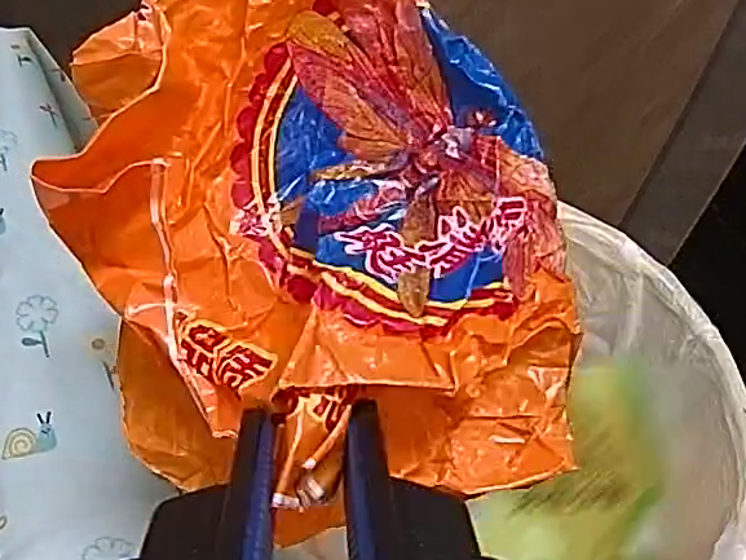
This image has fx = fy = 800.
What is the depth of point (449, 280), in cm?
12.6
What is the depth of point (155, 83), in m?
0.127
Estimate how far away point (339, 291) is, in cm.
12.2
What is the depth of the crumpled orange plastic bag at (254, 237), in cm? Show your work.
True size ≈ 8.1 cm
Edge pixels: (101, 294), (535, 133)
Size in the image = √((535 − 101)² + (294 − 133)²) = 463 px
Depth = focal length × true size ÷ size in the image = 800 × 8.1 ÷ 463 = 14.0 cm
